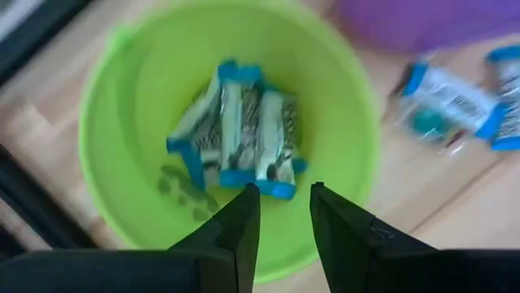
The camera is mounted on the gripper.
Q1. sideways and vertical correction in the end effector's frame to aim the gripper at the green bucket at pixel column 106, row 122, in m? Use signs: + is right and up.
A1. [-0.095, 0.020]

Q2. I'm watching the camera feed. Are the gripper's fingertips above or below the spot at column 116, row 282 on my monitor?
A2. above

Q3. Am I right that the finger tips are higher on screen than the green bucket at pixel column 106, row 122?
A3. no

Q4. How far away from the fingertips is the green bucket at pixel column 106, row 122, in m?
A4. 0.105

